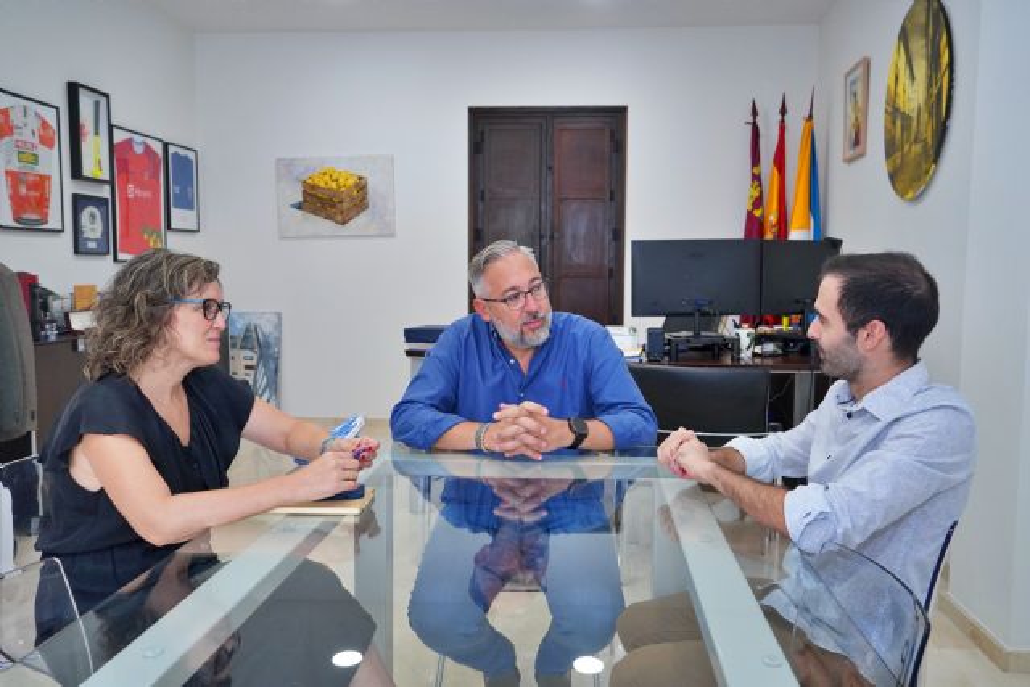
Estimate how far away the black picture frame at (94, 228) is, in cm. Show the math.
Opposite edges: (91, 194), (91, 256)
Actual size: about 37.7 cm
Size in pixels = 256 - 194 = 62 px
Focal length: about 810 px
Distance from the camera = focal length * actual size / size in pixels = 810 * 37.7 / 62 = 492.5 cm
